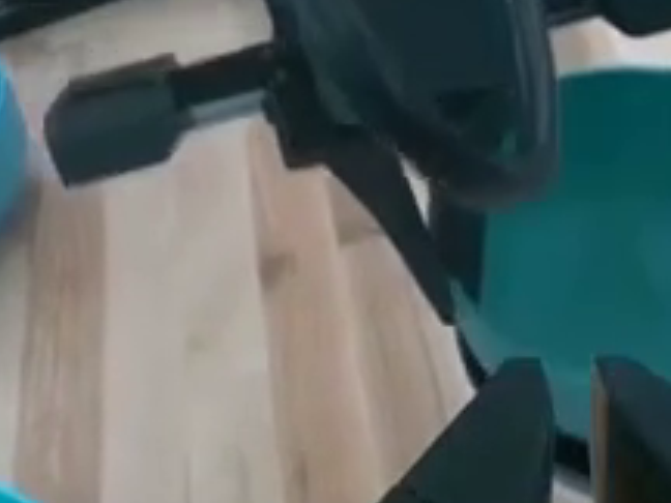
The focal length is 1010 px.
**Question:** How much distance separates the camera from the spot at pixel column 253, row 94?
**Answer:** 27.8 cm.

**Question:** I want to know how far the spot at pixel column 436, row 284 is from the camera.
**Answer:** I'd estimate 30.8 cm.

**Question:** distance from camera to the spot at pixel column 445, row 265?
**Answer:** Looks like 30.4 cm.

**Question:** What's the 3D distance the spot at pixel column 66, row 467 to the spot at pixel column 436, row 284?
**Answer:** The distance is about 26.8 cm.

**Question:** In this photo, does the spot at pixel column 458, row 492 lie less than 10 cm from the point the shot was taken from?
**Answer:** Yes

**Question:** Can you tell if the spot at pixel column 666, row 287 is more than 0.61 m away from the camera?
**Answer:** No

